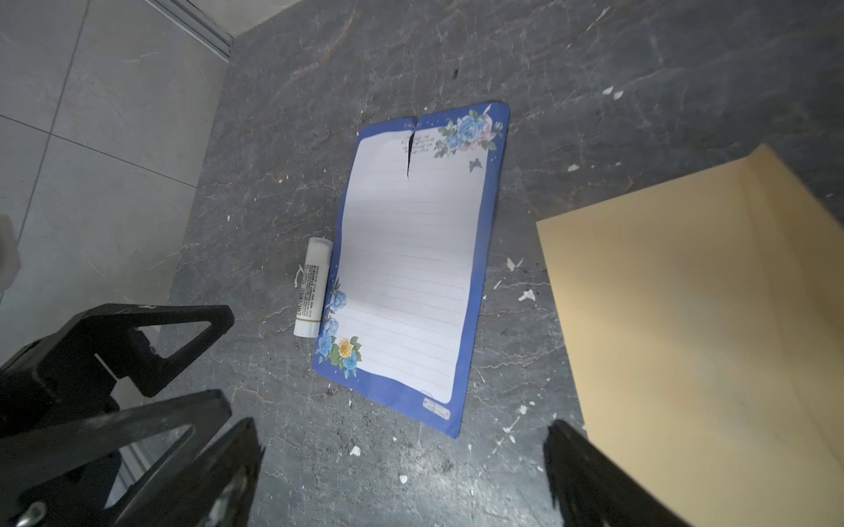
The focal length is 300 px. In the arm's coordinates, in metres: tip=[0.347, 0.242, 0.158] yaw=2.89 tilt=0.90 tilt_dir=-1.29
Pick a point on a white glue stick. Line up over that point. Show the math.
White glue stick: pixel (318, 258)
Where the gripper would land: (506, 388)
Error right in the image: about -0.174 m
Error up in the image: about 0.111 m
Image right, in the arm's axes = (cos(yaw), sin(yaw)) = (cos(2.89), sin(2.89)) = (-0.969, 0.249)
Image up, in the arm's axes = (-sin(yaw), cos(yaw)) = (-0.249, -0.969)
Move = error right * image right + error up * image up = -0.174 * (-0.969, 0.249) + 0.111 * (-0.249, -0.969) = (0.141, -0.151) m
New position = tip + move = (0.347, 0.242) + (0.141, -0.151) = (0.488, 0.091) m
Length of the move = sqrt(0.141^2 + (-0.151)^2) = 0.207 m
Lined up before moving (within 0.02 m)? 0.207 >= 0.02, so no
